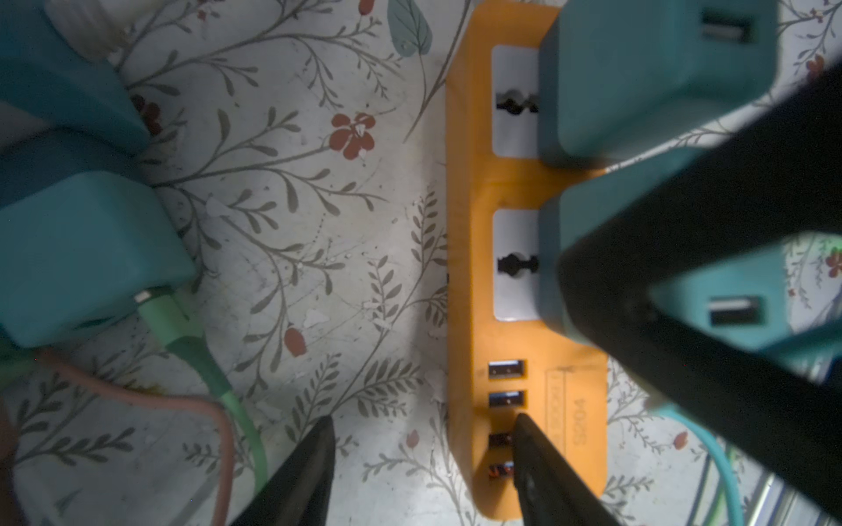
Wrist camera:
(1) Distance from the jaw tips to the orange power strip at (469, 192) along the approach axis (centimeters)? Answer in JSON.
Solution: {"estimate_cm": 2.9}
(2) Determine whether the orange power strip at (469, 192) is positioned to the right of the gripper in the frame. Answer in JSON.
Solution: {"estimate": true}
